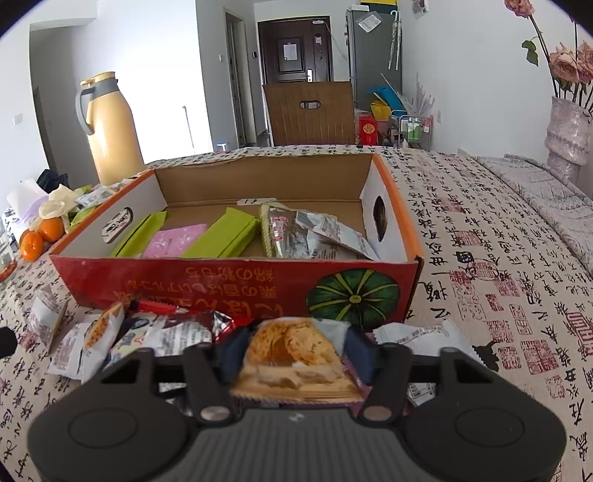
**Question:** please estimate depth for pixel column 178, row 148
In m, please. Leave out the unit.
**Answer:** 2.575

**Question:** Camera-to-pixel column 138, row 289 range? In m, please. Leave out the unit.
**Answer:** 0.191

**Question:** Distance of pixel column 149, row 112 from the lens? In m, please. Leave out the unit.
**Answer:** 2.313

